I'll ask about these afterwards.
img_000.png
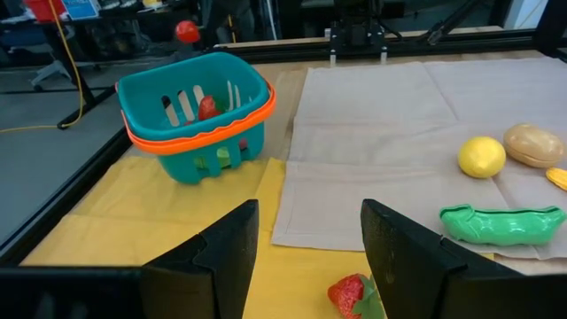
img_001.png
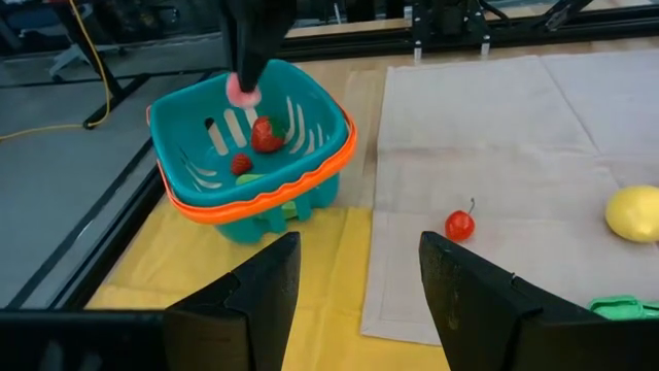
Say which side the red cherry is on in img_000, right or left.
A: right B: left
B
